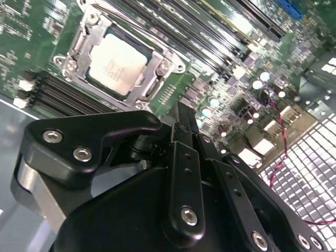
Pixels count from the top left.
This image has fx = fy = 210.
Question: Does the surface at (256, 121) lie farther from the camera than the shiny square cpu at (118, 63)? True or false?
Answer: True

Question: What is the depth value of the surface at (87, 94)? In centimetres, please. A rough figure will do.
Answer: 20 centimetres

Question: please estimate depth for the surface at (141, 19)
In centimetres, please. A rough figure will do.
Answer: 17 centimetres

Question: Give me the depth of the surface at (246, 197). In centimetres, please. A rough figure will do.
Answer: 9 centimetres

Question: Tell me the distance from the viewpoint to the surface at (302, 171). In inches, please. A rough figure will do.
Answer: 7 inches

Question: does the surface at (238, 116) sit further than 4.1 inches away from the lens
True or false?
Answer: True

